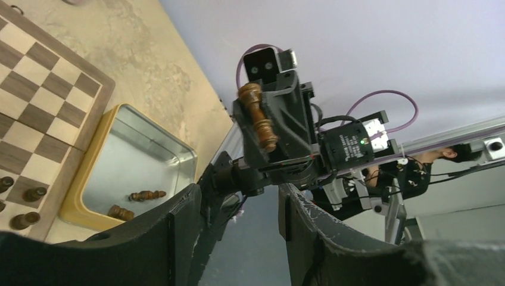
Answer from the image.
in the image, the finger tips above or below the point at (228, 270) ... above
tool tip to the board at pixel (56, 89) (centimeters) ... 34.9
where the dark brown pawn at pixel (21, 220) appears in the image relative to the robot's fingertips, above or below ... below
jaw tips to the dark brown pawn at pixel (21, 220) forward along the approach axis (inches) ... 1.5
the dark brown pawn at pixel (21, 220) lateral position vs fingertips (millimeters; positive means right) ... -236
